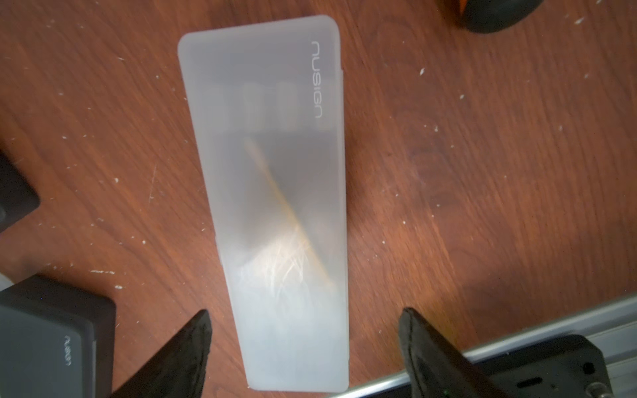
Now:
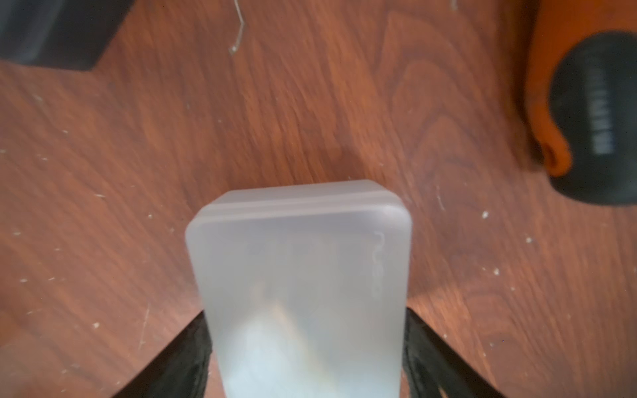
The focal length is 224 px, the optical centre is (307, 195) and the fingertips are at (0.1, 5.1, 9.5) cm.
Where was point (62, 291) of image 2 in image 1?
[92, 147]
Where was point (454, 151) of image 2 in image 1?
[391, 10]
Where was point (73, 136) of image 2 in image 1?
[102, 6]
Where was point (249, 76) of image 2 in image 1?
out of view
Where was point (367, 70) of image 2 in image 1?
out of view
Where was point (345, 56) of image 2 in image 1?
out of view
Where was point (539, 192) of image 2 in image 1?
[466, 48]
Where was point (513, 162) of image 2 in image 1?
[441, 19]
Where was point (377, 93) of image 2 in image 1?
out of view
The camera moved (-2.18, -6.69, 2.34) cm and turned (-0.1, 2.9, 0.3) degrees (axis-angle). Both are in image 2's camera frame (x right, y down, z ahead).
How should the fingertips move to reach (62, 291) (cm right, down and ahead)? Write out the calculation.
Match in image 1: (92, 147)
Lens distortion: small
With the camera's turn undone = (92, 147) rotated by (0.1, -2.9, -0.3) degrees = (69, 145)
Shift in y = 145 − 291 = -146 px
Pixels from centre = 145 − 195 = -50 px
Depth = (focal length × move down − pixels from centre × move ahead) / shift = (224 × (-6.69) − (-50) × 2.34) / (-146) = (-1498.56 − (-117)) / (-146) = -1381.56 / (-146) = 9.5 cm
Right of the camera ≈ -10.5 cm
Down from the camera ≈ 3.8 cm
Offset = (right, down, depth) − fingertips = (-10.5, 3.8, 9.5) − (0.1, 5.1, 9.5) = (-10.6, -1.3, 0.0) cm
Would the fingertips close on that exact spot? no
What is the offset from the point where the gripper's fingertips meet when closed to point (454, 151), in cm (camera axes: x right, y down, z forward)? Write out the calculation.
Match in image 1: (391, 10)
Lens distortion: small, but non-square pixels can throw off triangulation
Depth ≈ 8.4 cm
Right of the camera = (x − centre x) × depth / focal length = (454 − 307) × 8.4 / 224 = 5.5 cm
Down from the camera = (y − centre y) × depth / focal length = (151 − 195) × 8.4 / 224 = -1.7 cm
Offset = (right, down, depth) − fingertips = (5.5, -1.7, 8.4) − (0.1, 5.1, 9.5) = (5.4, -6.8, -1.1) cm
Would the fingertips close on that exact spot? no
